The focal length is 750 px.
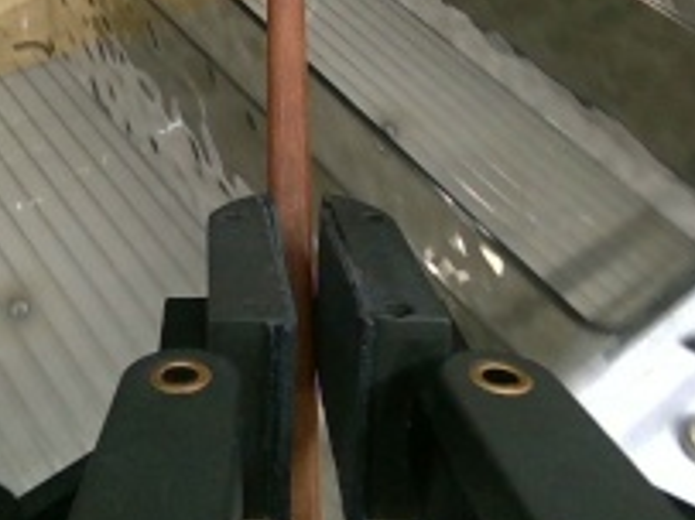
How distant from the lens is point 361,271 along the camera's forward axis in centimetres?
8.6

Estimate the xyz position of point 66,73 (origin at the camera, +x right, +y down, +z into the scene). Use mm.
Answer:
(-124, -83, 311)

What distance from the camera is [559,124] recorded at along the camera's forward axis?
0.362 meters

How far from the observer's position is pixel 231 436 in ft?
0.207

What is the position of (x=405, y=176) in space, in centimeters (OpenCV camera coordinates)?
(1.6, -2.5, 22.0)

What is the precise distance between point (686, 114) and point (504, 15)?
0.092 m

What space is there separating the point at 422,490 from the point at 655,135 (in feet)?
0.960

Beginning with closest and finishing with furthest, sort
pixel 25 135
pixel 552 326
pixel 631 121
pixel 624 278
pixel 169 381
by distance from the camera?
pixel 169 381, pixel 552 326, pixel 25 135, pixel 624 278, pixel 631 121

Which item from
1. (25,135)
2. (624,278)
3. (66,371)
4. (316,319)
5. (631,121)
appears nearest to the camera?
(316,319)

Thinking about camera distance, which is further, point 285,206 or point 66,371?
point 66,371

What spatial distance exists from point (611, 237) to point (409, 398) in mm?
270

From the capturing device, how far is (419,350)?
7.9 cm

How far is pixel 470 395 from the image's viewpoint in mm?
71

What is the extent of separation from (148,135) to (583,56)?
0.636 ft

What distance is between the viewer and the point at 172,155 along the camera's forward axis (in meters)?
0.275

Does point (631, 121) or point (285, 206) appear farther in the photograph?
point (631, 121)

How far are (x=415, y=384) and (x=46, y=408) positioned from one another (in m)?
0.180

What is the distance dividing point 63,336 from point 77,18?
13.5cm

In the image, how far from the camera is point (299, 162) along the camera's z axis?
11.5cm

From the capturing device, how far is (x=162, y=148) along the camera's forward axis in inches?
10.96

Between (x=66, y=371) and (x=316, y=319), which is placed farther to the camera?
(x=66, y=371)

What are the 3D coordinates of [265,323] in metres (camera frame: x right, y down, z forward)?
(-0.009, 0.006, 0.076)

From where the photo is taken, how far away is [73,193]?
27.4 centimetres
